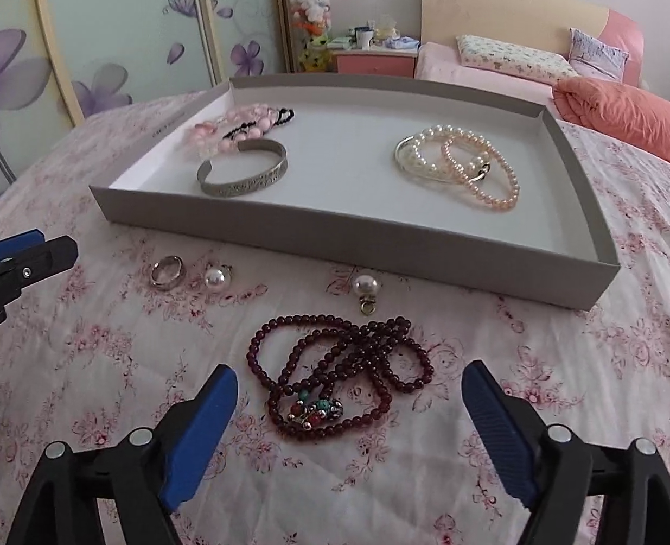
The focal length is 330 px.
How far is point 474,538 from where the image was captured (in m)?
0.082

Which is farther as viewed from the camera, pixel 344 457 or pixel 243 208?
pixel 243 208

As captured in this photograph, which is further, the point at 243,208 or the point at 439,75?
the point at 439,75

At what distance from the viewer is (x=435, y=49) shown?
150.4 cm

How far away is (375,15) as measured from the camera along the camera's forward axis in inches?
63.95

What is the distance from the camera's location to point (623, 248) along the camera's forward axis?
0.162 metres

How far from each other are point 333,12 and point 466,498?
2340 millimetres

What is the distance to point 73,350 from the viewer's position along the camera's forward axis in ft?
0.471

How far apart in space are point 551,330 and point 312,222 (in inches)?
4.88

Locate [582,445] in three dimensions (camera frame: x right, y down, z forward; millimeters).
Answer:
(61, 43, 58)

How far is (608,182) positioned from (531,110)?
9.6cm

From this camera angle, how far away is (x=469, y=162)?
223 millimetres

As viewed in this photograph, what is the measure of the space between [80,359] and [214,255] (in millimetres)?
101

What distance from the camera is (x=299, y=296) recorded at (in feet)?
0.518

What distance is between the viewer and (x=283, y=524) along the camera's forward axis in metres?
0.093

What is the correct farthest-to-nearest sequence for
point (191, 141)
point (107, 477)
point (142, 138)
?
point (191, 141), point (142, 138), point (107, 477)

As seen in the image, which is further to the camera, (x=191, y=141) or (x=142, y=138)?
(x=191, y=141)

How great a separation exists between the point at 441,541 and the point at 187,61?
160.3 centimetres

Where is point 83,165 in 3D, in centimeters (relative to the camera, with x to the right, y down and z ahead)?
(-30.4, -12.8, 30.4)

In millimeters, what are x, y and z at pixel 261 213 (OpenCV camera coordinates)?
(-35, -28, 155)

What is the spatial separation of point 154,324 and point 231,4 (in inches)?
70.51

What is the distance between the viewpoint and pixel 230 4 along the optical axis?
3.964 feet

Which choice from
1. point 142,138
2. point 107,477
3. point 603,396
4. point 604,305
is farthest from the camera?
point 142,138
